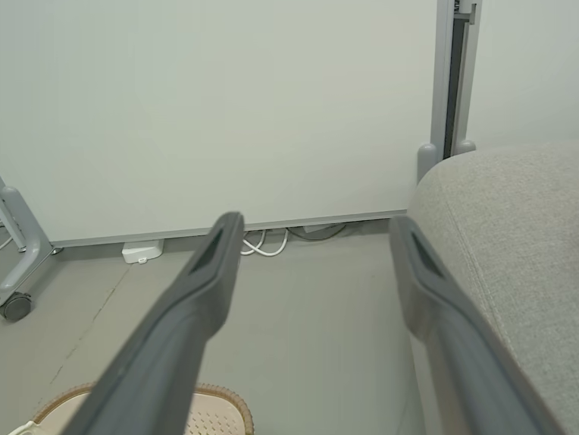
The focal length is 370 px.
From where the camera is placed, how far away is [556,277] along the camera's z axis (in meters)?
0.272

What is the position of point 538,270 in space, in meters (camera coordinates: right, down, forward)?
(0.201, 0.043, 0.284)

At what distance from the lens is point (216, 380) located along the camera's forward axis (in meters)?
0.655

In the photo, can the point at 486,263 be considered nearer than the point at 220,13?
Yes

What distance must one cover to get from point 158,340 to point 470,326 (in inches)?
2.29

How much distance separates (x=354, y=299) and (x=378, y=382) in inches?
7.24

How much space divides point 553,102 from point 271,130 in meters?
0.567

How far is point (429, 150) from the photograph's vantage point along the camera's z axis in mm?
753

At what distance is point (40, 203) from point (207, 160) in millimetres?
428

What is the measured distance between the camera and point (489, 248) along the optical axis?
326 millimetres

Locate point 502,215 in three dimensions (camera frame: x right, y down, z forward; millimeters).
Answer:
(211, -2, 350)

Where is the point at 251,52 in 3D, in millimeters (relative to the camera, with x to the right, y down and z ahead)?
(-70, -302, 675)

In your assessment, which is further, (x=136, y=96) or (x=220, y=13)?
(x=136, y=96)

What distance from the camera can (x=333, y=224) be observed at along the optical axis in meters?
0.957

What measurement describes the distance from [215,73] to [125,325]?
542mm

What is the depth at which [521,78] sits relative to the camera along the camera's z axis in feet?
2.159

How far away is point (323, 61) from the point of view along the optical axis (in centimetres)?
67.2

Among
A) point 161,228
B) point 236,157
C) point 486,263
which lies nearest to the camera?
point 486,263

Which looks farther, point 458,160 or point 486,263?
point 458,160

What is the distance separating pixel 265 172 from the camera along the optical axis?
816 mm

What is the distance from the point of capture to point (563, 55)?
2.050 ft

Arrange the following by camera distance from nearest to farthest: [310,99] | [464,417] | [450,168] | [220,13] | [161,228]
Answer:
[464,417], [450,168], [220,13], [310,99], [161,228]

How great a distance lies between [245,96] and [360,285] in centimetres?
45.1
